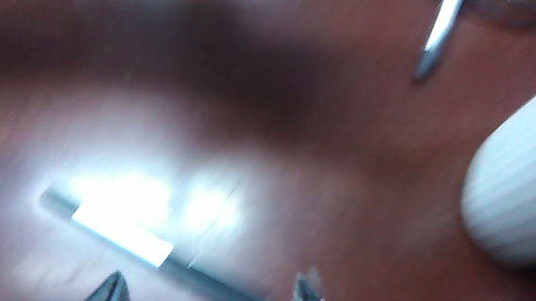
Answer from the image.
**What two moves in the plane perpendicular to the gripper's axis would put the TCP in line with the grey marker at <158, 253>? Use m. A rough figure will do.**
left 0.04 / down 0.09

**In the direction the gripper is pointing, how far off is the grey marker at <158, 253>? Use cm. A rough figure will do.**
9

